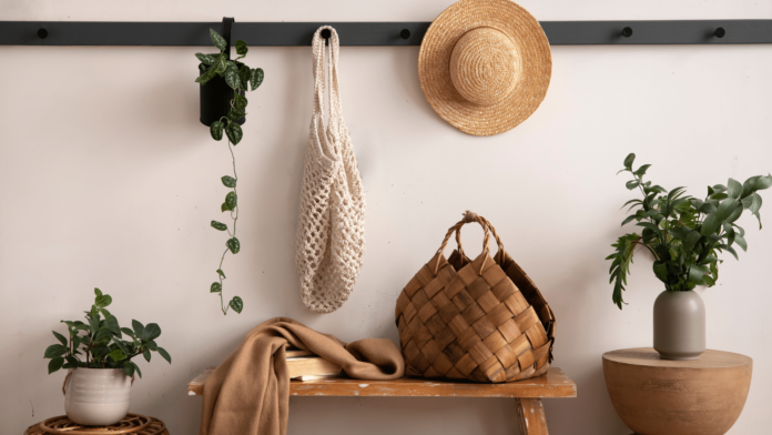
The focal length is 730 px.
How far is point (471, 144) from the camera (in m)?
1.77
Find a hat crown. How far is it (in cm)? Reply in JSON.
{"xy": [485, 66], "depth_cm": 167.4}
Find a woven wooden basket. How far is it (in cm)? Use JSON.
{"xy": [474, 315], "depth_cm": 149.8}
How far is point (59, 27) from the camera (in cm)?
176.9
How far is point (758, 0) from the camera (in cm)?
175.5
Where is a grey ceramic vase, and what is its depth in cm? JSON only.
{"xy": [679, 325], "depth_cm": 155.3}
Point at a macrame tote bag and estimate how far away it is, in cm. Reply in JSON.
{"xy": [329, 196], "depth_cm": 167.7}
